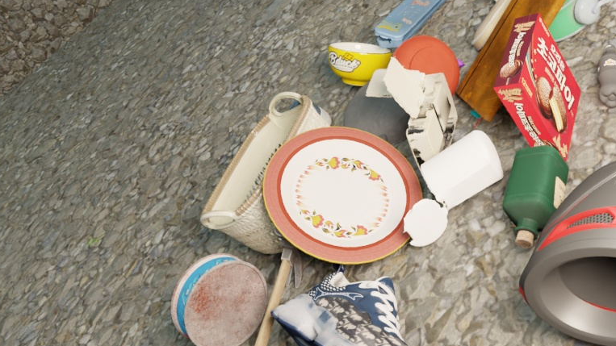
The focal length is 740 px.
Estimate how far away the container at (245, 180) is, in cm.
117.0
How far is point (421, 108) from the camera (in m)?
1.052
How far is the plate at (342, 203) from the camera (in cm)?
106.0
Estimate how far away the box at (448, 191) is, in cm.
101.4
